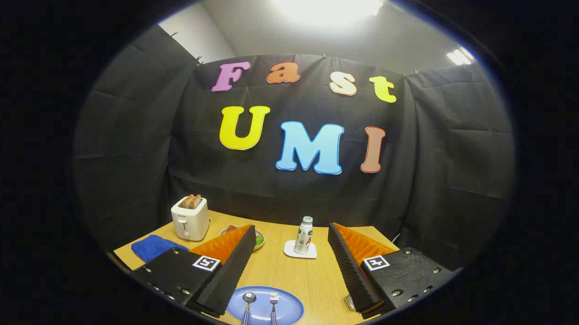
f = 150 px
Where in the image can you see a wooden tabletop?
(291, 272)
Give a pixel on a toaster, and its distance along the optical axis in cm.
(190, 217), 45.7 centimeters
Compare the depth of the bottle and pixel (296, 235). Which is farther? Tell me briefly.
Pixel (296, 235) is the farther one.
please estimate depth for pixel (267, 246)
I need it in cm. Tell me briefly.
56.6 centimeters.
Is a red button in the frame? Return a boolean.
False
